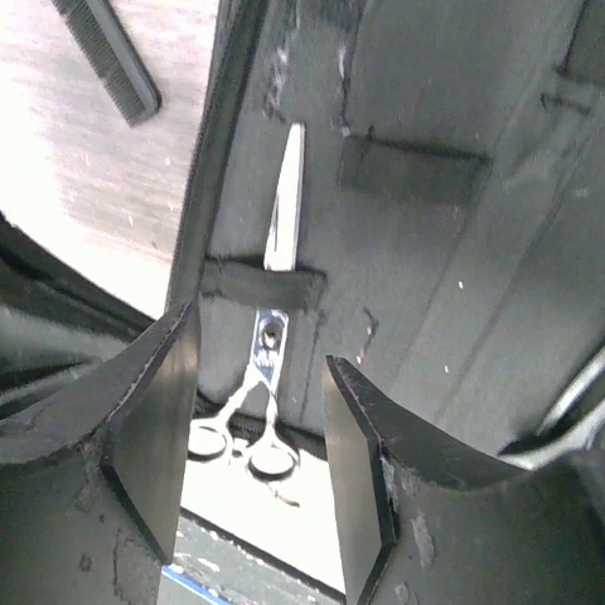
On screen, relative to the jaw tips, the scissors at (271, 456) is lower.
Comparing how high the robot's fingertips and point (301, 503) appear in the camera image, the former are higher.
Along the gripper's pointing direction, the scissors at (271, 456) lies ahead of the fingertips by 1 in.
